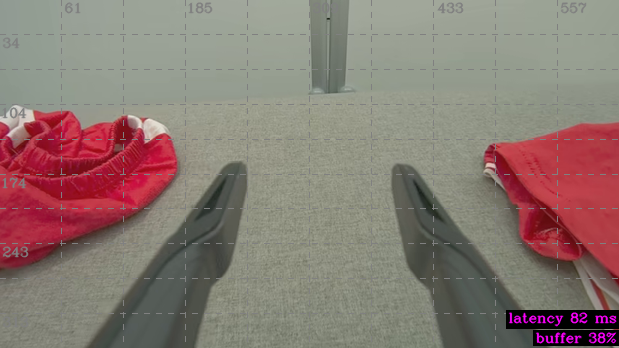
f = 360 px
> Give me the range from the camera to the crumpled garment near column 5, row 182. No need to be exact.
210mm
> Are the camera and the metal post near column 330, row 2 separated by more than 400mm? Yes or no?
yes
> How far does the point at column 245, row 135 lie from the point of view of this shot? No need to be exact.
343mm
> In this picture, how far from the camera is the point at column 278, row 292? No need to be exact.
207mm
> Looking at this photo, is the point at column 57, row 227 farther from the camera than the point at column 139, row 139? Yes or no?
no
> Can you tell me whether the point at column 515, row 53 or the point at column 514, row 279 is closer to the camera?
the point at column 514, row 279
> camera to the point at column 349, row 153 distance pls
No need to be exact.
313mm
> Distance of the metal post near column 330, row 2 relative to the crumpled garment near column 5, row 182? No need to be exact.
609mm
